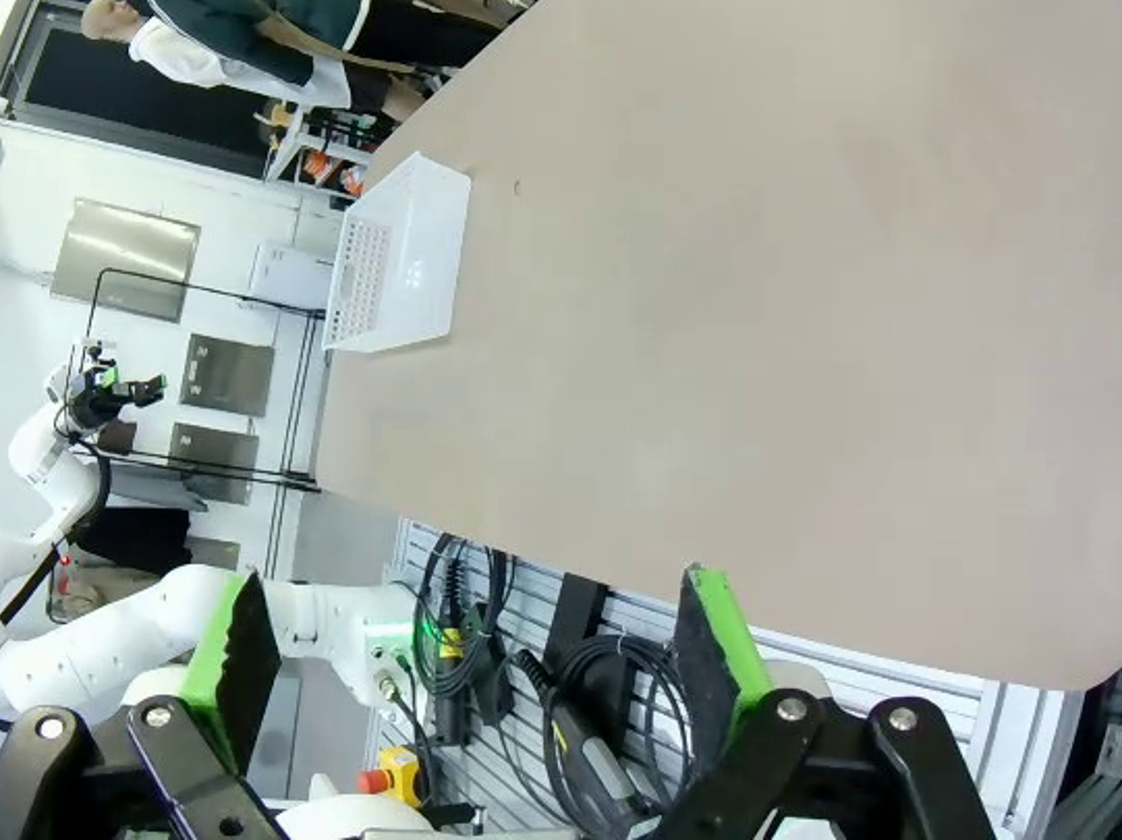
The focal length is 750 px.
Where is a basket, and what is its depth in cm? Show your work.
Location: (405, 260)
Endpoints: (384, 349), (411, 156)
Apparent size = √((411 − 384)² + (349 − 156)²) = 195 px
Actual size ≈ 24.0 cm
Depth = focal length × actual size ÷ apparent size = 750 × 24.0 ÷ 195 = 92.3 cm
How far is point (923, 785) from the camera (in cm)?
7.0
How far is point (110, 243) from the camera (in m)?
4.006
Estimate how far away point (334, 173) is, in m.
3.675
